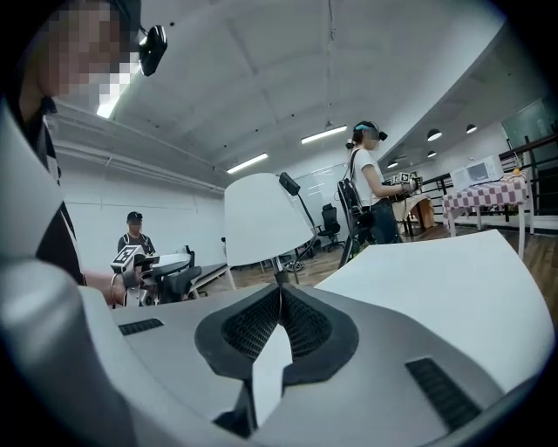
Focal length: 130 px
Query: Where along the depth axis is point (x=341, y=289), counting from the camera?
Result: About 0.39 meters
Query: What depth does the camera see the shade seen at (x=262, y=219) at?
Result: About 0.24 meters
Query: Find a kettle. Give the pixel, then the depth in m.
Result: The camera can't see the kettle from here.
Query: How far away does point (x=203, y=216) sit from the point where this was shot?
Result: About 3.96 meters
